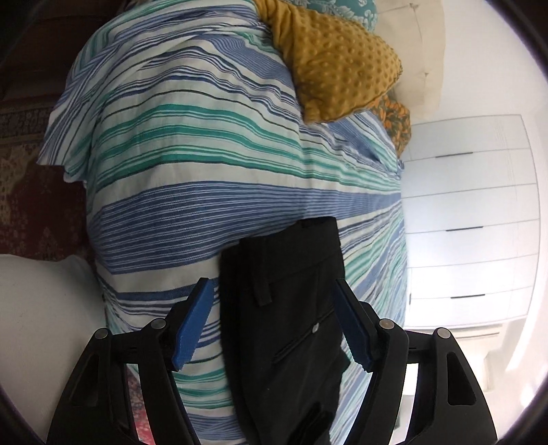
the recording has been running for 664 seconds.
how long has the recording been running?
it has been running for 664 seconds.

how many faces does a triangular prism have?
a triangular prism has five faces.

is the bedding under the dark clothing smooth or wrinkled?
wrinkled

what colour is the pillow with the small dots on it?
the dotted pillow is mustard yellow.

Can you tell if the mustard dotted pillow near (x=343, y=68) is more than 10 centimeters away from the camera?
yes

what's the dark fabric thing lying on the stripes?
a black piece of clothing

